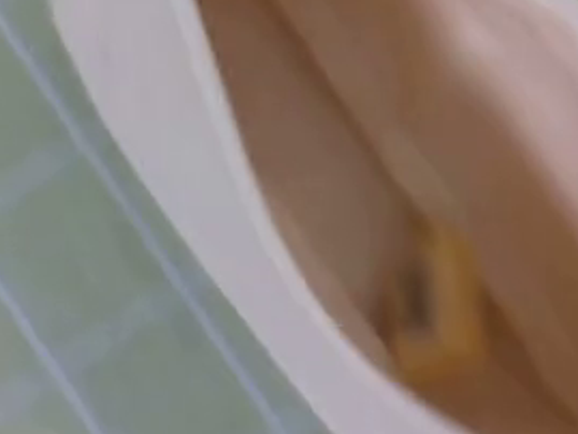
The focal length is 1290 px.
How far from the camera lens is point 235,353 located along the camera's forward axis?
0.333 m

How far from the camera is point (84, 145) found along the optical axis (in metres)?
0.329

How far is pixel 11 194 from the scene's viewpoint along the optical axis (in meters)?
0.325

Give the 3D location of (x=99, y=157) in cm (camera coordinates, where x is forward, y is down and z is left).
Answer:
(33.0, -1.5, 4.9)

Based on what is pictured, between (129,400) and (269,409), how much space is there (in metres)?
0.036

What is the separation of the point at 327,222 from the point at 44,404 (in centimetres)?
8.7

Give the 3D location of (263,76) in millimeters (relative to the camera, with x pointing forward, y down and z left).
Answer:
(337, -37, 7)

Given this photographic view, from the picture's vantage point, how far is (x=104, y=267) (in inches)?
12.94

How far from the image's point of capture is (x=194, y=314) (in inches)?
13.07

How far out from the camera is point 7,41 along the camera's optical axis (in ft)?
1.069

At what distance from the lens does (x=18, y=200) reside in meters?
0.326

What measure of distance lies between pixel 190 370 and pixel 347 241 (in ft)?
0.173

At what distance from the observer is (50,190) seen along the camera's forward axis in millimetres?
327

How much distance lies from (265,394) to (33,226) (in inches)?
2.88
